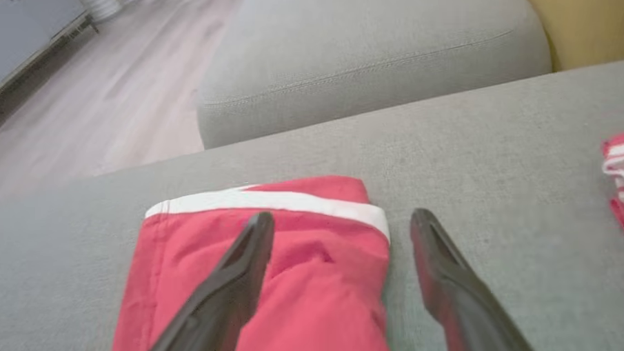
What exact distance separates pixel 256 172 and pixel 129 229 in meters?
0.128

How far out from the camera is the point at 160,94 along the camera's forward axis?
154.4cm

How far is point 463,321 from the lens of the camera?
6.9 centimetres

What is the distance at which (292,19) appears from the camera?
1.999 feet

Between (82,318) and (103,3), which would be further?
(103,3)

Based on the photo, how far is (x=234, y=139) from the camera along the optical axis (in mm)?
564

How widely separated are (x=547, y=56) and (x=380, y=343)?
0.496 meters

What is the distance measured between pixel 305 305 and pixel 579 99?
0.911 ft

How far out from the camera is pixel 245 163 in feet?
1.116

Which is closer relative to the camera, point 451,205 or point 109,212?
point 451,205

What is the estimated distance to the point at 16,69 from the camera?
2.142 m

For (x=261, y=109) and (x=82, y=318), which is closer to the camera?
(x=82, y=318)

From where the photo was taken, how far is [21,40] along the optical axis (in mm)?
2192

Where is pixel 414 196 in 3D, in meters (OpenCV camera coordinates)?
(0.074, 0.015, 0.240)

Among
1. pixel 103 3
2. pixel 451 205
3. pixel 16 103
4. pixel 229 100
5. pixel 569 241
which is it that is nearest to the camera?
pixel 569 241

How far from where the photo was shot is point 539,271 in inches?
6.95

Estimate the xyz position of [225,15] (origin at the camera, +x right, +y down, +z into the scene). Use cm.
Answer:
(-49.8, -92.1, 203.8)

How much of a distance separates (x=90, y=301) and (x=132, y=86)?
5.575 feet

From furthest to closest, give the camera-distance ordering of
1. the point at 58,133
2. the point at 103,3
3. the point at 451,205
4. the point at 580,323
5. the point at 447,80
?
the point at 103,3 → the point at 58,133 → the point at 447,80 → the point at 451,205 → the point at 580,323

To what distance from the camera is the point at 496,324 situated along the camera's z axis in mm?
65

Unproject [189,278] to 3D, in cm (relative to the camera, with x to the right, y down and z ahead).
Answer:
(-6.9, 5.8, 19.3)

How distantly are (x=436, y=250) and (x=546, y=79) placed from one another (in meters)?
0.306

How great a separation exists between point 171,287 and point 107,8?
3.551 metres
